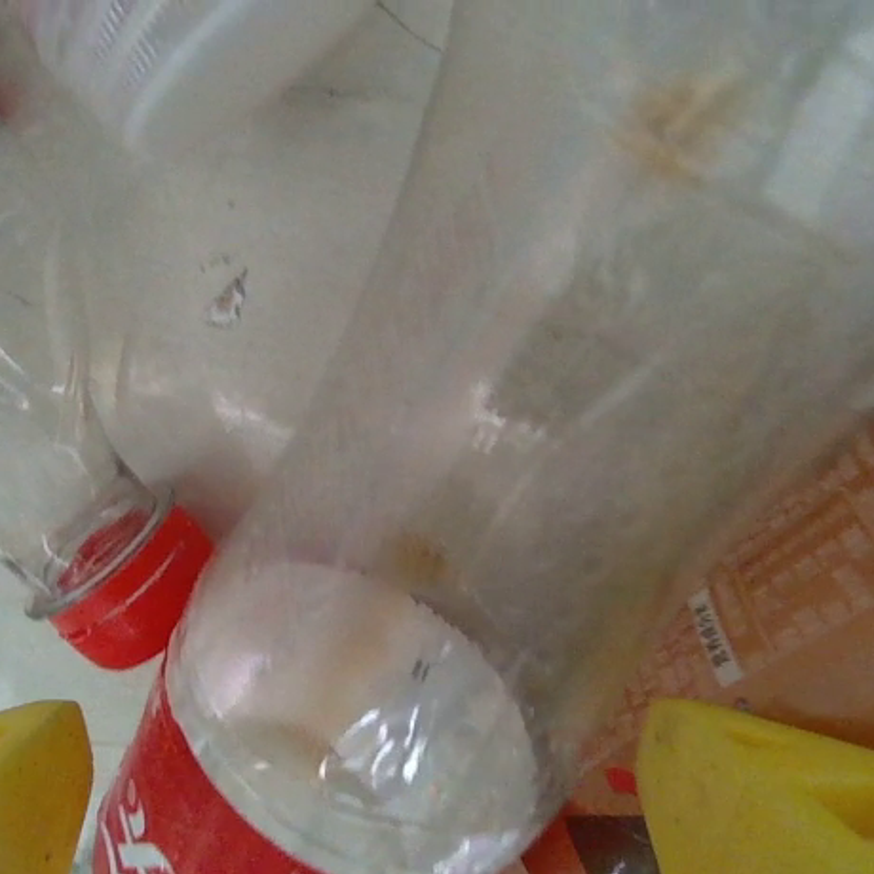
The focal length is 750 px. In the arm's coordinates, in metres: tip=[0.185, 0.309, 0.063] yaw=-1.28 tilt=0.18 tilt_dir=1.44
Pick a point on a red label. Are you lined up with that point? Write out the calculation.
Red label: pixel (257, 850)
Where the gripper would land: (364, 740)
Offset right in the image ≈ -0.012 m
Offset up in the image ≈ -0.011 m
Image right, in the arm's axes = (cos(yaw), sin(yaw)) = (cos(-1.28), sin(-1.28)) = (0.287, -0.958)
Image up, in the arm's axes = (-sin(yaw), cos(yaw)) = (0.958, 0.287)
Move = offset right · image right + offset up · image up = -0.012 · (0.287, -0.958) + (-0.011) · (0.958, 0.287) = (-0.014, 0.008) m
Goal = tip + move = (0.185, 0.309) + (-0.014, 0.008) = (0.171, 0.317) m
Length of the move = √((-0.014)² + 0.008²) = 0.016 m
Lined up (within 0.02 m)? 0.016 < 0.02, so yes
